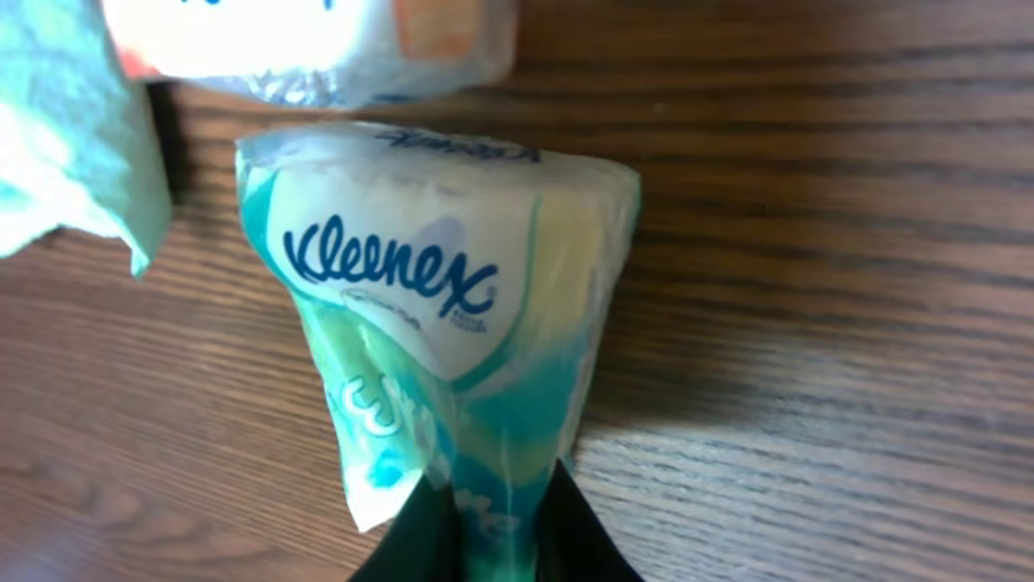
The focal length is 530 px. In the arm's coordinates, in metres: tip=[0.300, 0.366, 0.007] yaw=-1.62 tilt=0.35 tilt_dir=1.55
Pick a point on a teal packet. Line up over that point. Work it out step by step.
Teal packet: at (440, 240)
Where the gripper would land: (539, 424)
Offset right in the picture ~ -0.003 m
Offset up in the picture ~ 0.051 m
Picture right, in the arm's axes = (cos(yaw), sin(yaw)) = (cos(-1.62), sin(-1.62)) = (-0.049, -0.999)
Picture up, in the arm's axes = (-sin(yaw), cos(yaw)) = (0.999, -0.049)
Move = offset right * picture right + offset up * picture up = -0.003 * (-0.049, -0.999) + 0.051 * (0.999, -0.049) = (0.051, 0.000) m
Goal = tip + move = (0.300, 0.366) + (0.051, 0.000) = (0.351, 0.366) m
Length of the move = sqrt(0.051**2 + 0.000**2) = 0.051 m
Lined up already (within 0.02 m)? 0.051 >= 0.02, so no
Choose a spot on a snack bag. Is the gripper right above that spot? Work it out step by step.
Snack bag: at (343, 54)
Where the gripper would land: (539, 424)
Offset right in the picture ~ -0.014 m
Offset up in the picture ~ 0.070 m
Picture right, in the arm's axes = (cos(yaw), sin(yaw)) = (cos(-1.62), sin(-1.62)) = (-0.049, -0.999)
Picture up, in the arm's axes = (-sin(yaw), cos(yaw)) = (0.999, -0.049)
Move = offset right * picture right + offset up * picture up = -0.014 * (-0.049, -0.999) + 0.070 * (0.999, -0.049) = (0.071, 0.011) m
Goal = tip + move = (0.300, 0.366) + (0.071, 0.011) = (0.371, 0.377) m
Length of the move = sqrt(0.071**2 + 0.011**2) = 0.072 m
Lined up (within 0.02 m)? 0.072 >= 0.02, so no
